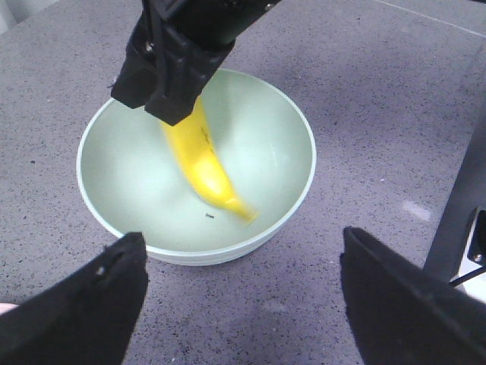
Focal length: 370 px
Query: Quick one: depth of the banana (centimeters)? Answer in JSON.
Result: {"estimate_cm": 32.8}
Query: Tell me if the tool tip is pointed at the banana with no more than 2 centimetres of miss. Answer in JSON.
Result: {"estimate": false}
